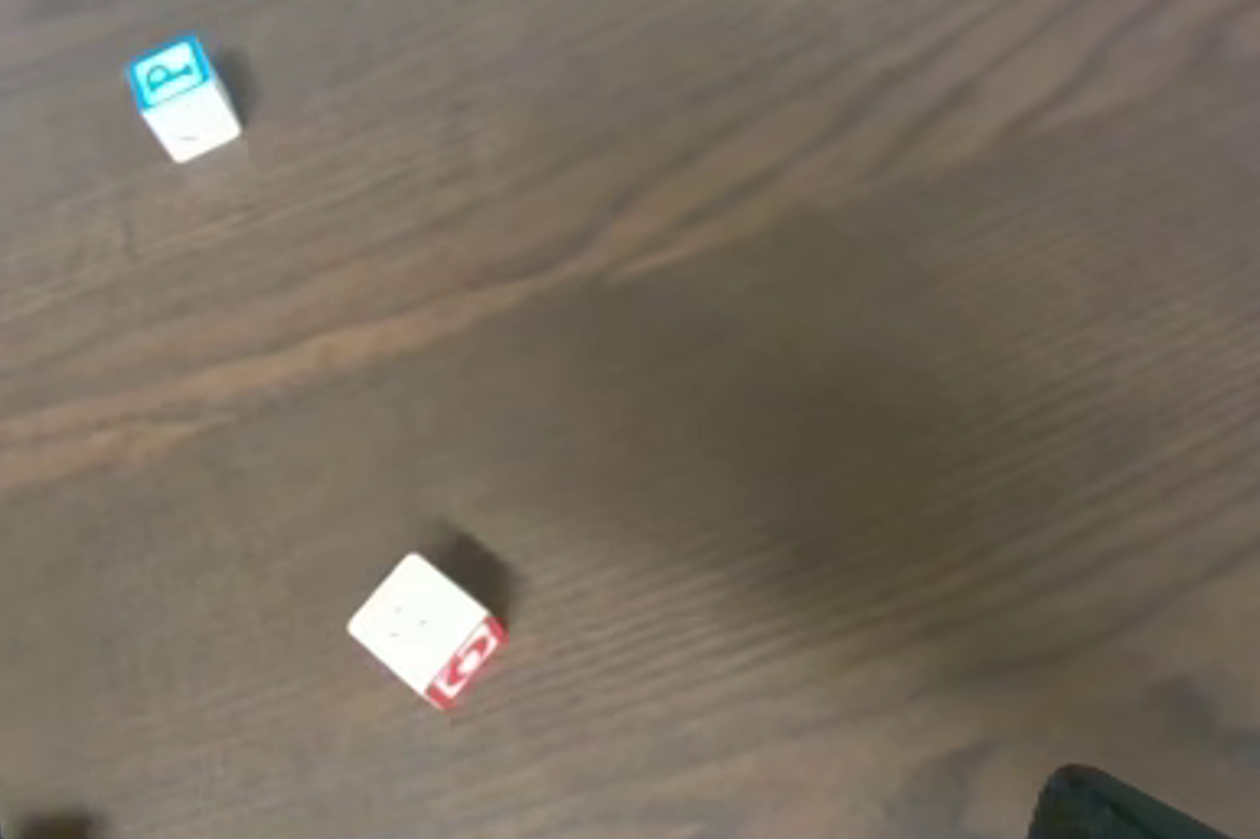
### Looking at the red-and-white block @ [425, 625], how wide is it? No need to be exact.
37 mm.

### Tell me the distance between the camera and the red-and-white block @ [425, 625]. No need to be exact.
301 mm.

